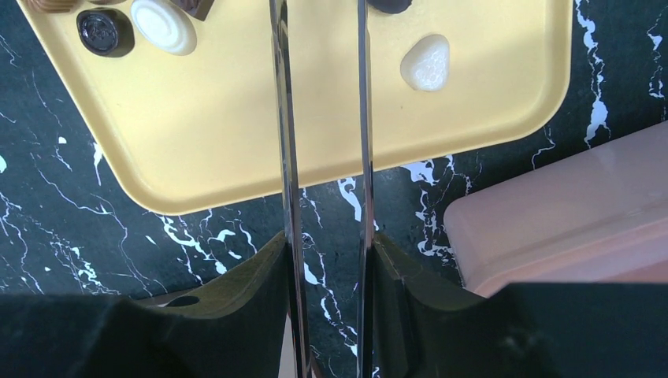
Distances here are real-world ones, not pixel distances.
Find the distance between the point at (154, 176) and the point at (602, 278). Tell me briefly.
Looks like 27.0 cm.

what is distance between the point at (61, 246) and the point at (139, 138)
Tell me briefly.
Straight line: 12.9 cm.

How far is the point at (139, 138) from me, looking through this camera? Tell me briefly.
Estimated at 23.9 cm.

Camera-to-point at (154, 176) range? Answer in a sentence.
It's roughly 24.9 cm from the lens.

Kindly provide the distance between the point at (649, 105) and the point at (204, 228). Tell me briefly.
Just about 33.3 cm.

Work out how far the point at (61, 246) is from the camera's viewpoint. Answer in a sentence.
The camera is 28.2 cm from the point at (61, 246).

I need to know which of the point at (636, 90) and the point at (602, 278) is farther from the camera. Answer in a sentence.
It would be the point at (636, 90).

